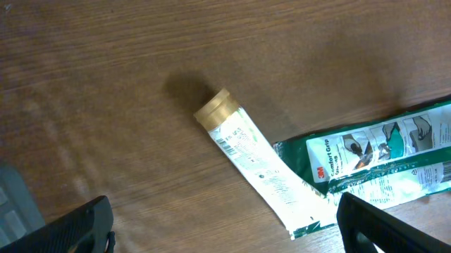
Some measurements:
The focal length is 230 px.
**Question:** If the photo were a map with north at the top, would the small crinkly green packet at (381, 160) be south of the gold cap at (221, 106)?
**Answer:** Yes

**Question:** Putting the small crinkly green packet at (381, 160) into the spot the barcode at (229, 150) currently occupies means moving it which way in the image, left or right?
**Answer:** Left

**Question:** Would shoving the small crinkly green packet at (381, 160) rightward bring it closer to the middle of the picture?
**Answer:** No

